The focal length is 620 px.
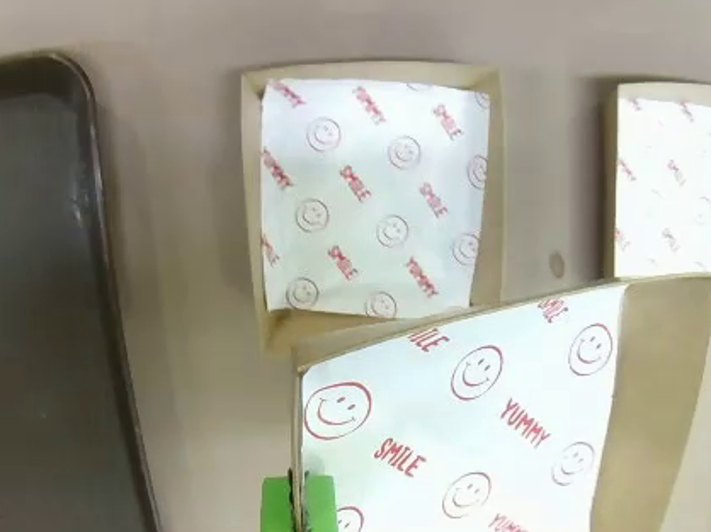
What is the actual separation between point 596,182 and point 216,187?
0.22m

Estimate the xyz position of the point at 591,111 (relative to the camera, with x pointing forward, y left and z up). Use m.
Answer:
(0.341, -0.139, 0.093)

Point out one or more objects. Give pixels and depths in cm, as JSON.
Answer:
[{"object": "box", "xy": [514, 446], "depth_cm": 16.9}]

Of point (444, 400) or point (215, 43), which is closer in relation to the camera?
point (444, 400)

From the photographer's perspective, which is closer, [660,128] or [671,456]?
[671,456]

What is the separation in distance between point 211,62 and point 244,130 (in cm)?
4.2

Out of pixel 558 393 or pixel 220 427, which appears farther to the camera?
pixel 220 427

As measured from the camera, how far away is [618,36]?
0.33 meters

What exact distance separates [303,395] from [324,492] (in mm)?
22

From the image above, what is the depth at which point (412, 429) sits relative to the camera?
0.494ft

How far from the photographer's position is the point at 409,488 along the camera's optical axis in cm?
15.5

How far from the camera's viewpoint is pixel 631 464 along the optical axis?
186 millimetres

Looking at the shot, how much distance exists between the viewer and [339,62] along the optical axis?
1.030 ft

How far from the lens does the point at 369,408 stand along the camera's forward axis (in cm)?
14.3

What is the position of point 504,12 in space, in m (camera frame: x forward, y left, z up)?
(0.320, -0.084, 0.143)

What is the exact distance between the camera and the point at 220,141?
1.032 feet

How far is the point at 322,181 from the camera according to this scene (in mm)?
327

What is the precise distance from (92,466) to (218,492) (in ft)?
0.27
